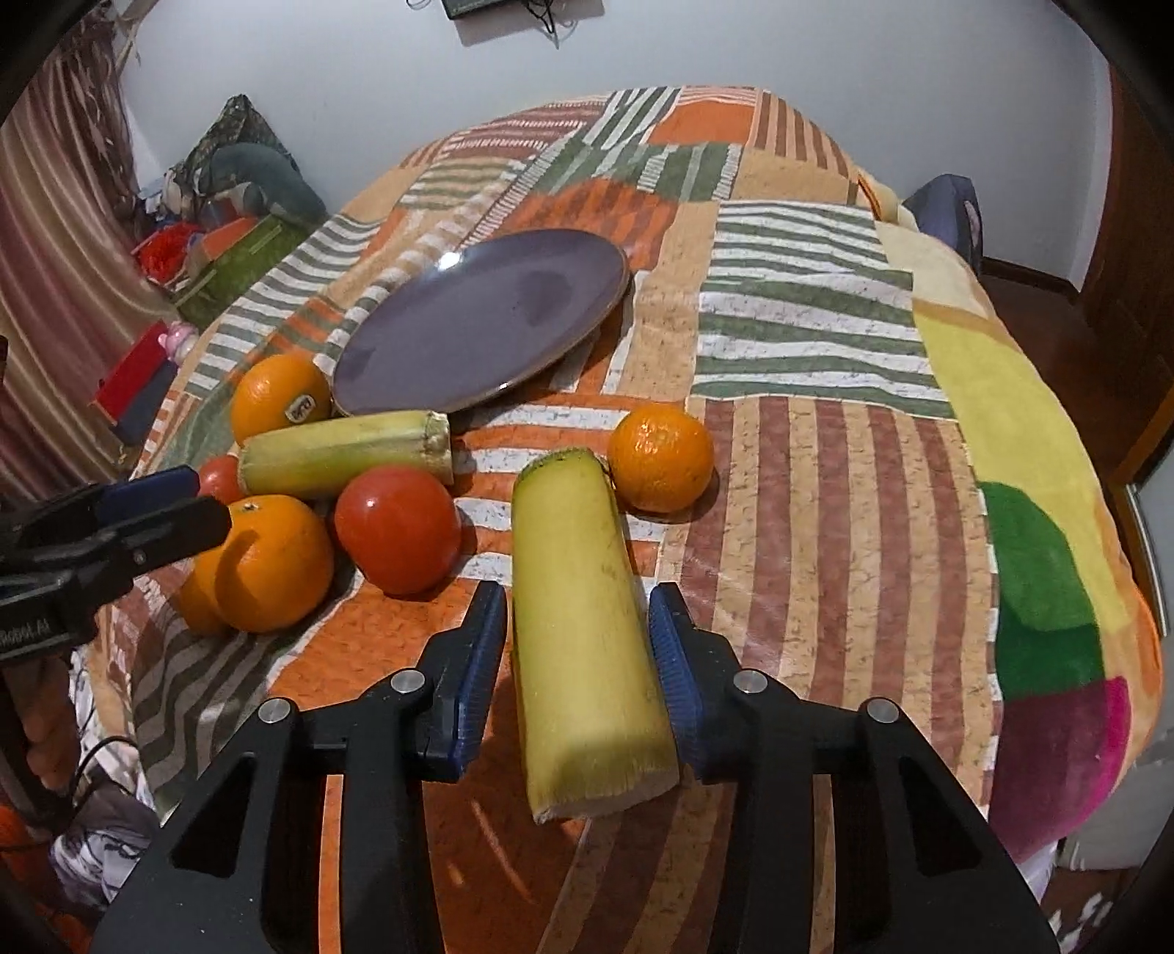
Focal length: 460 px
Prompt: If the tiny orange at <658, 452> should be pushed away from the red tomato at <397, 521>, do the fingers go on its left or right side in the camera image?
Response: Left

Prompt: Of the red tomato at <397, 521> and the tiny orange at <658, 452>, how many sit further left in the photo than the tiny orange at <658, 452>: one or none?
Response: One

